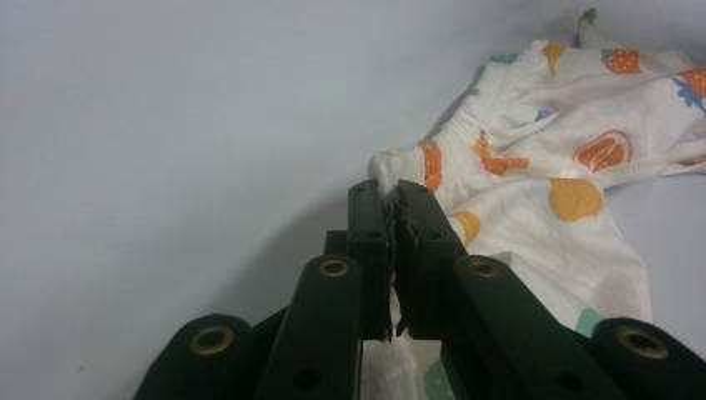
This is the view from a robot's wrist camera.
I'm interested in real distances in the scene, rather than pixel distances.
point (187,297)–point (92,69) distance - 12.2 centimetres
point (318,99)–point (643,140) distance - 17.4 centimetres
point (573,164)–point (468,277) distance - 14.8 centimetres
measured depth of point (643,140) - 19.2 centimetres
which farther point (468,277) vs point (573,164) - Point (573,164)
depth at point (187,297) - 12.6 centimetres
point (92,69) depth - 16.8 centimetres
